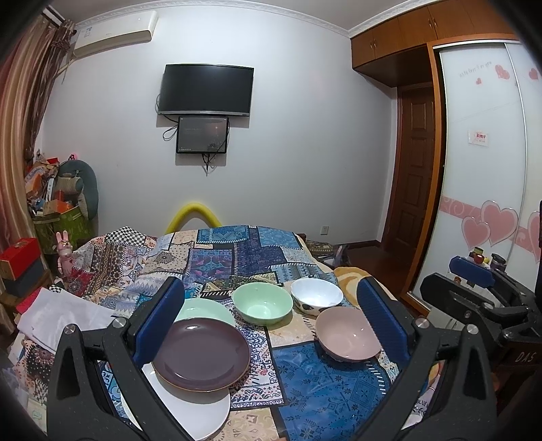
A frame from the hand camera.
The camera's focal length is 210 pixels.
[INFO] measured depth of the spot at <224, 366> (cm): 30.4
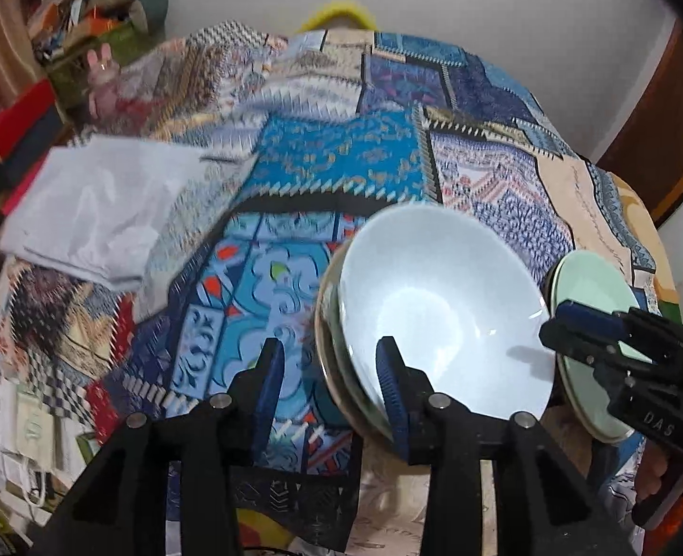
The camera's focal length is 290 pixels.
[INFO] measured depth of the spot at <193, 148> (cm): 40.8
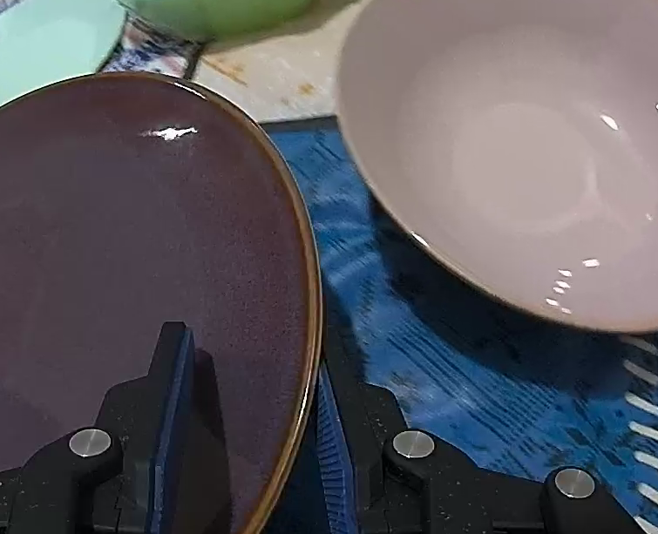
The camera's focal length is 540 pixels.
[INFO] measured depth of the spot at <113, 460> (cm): 7.3
